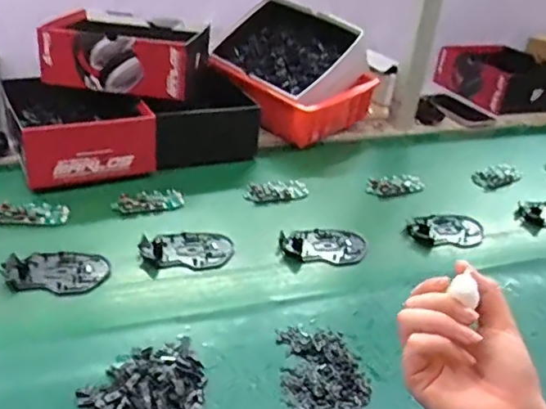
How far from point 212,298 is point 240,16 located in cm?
69.8

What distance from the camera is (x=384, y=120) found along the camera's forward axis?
115.0 cm

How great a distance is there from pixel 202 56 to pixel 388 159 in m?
0.415

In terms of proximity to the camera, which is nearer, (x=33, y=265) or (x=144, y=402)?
(x=144, y=402)

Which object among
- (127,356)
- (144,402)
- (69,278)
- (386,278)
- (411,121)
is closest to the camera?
(144,402)

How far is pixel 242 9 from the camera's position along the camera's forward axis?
115.6cm

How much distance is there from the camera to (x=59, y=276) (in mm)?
647

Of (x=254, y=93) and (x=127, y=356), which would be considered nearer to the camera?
(x=127, y=356)

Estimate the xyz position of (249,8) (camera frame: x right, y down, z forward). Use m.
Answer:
(-0.048, -0.397, 1.154)

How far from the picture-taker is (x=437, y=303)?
1.344 ft

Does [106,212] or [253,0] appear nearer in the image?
[106,212]

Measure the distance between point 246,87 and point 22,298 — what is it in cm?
55.2

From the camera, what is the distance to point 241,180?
2.935 ft

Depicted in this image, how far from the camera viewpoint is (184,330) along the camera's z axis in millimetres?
591

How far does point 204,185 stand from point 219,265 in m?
0.183

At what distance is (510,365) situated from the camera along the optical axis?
39.3cm

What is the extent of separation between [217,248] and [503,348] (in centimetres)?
40.5

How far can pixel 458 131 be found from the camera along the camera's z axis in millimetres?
1249

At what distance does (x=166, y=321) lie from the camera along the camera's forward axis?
2.004 feet

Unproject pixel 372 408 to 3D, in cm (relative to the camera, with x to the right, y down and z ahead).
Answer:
(9.3, 19.1, 54.0)

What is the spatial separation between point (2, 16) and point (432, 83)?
105.7 centimetres

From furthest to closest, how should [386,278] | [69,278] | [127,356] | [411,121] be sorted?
[411,121] > [386,278] > [69,278] > [127,356]

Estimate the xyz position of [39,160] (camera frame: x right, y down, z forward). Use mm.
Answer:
(-321, -60, 767)
